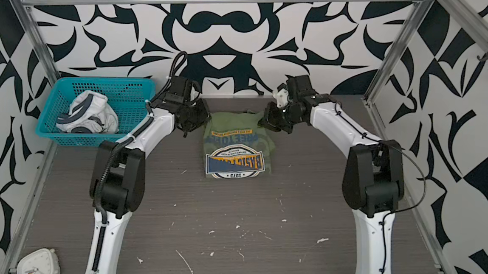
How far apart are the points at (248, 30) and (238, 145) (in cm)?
38.5
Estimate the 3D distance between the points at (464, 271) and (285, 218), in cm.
46.5
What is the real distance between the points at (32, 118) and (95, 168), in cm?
54.9
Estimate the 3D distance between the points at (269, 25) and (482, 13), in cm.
54.1
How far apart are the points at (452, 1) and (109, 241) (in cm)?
102.9
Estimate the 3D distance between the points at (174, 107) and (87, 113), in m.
0.363
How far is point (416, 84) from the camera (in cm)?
101.7
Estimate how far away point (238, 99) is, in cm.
126.8
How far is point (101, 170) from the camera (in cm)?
62.1
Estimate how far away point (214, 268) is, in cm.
84.7
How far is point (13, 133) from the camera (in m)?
0.963
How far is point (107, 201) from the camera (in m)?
0.627
